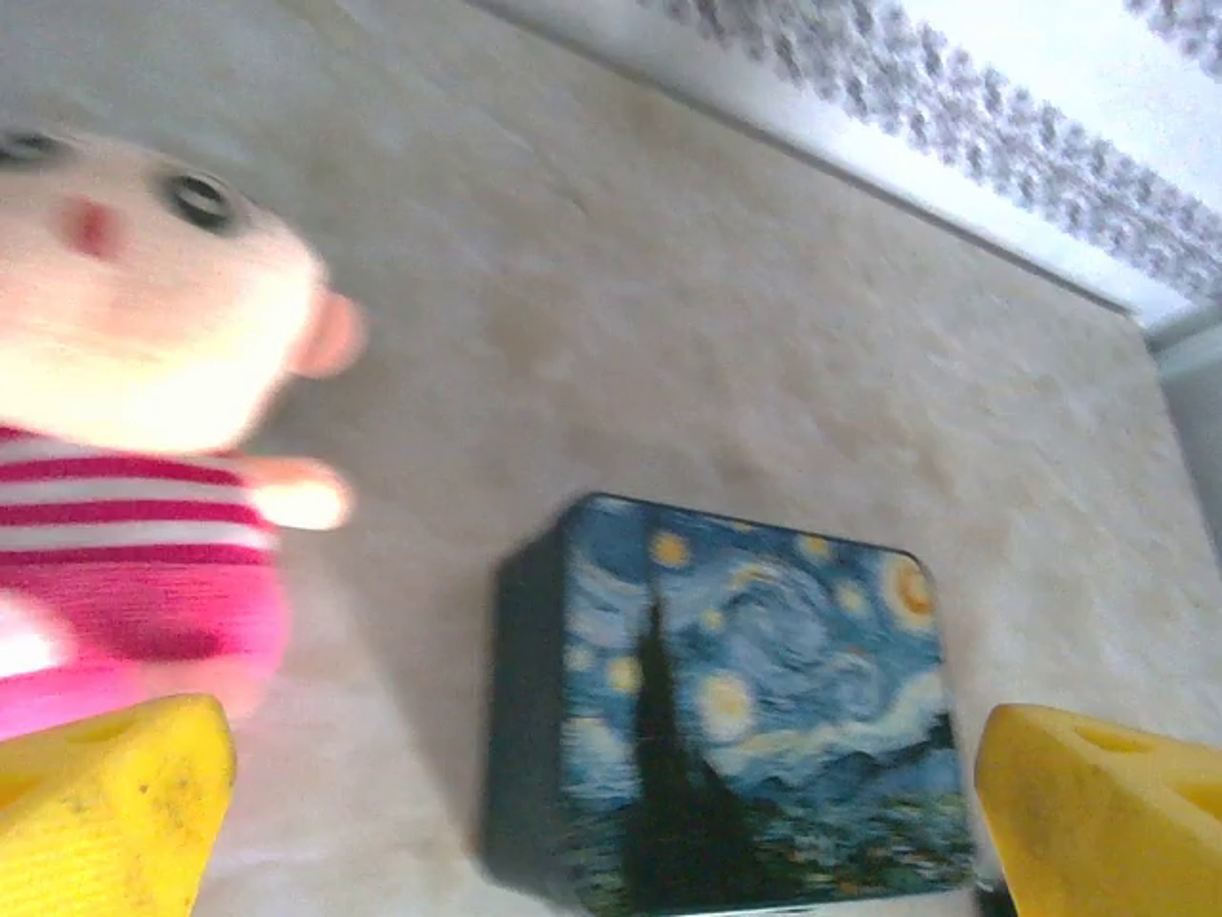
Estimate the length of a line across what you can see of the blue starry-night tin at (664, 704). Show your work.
Physical span ≈ 18.2 cm
Edge pixels: (487, 704), (949, 704)
Apparent span = 949 - 487 = 462 px
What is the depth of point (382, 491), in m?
0.299
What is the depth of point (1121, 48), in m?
0.466
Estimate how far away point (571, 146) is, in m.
0.421
